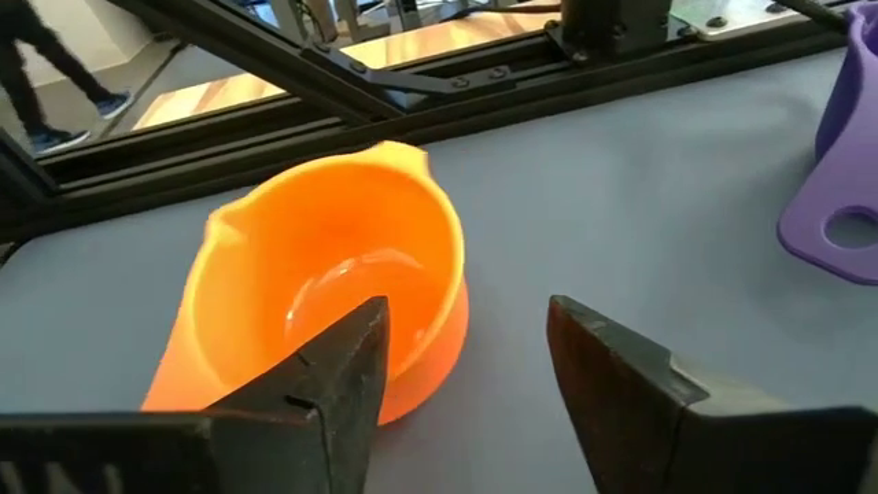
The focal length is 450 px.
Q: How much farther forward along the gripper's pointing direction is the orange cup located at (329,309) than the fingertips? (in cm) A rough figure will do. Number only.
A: 5
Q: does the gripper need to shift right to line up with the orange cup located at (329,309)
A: No
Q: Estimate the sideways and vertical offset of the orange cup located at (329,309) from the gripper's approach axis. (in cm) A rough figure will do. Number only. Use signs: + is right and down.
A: (-5, 2)
